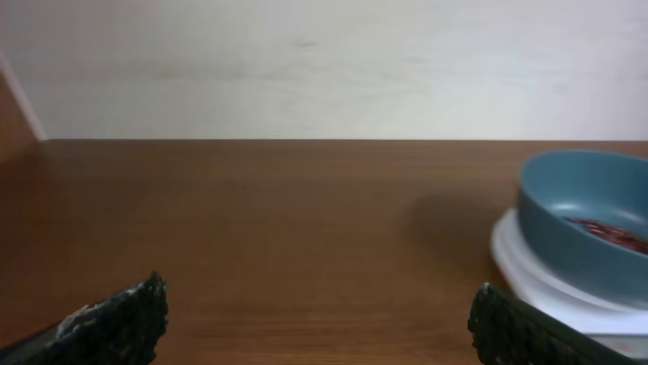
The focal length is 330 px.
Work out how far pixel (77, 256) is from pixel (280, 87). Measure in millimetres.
The distance is about 388 millimetres.
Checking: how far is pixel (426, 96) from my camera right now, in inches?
Close to 23.0 inches.
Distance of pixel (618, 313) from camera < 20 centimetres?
No.
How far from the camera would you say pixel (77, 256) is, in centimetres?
35.8 centimetres, roughly.
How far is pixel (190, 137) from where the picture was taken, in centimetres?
I'd say 63.7 centimetres.
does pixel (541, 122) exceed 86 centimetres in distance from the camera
No.
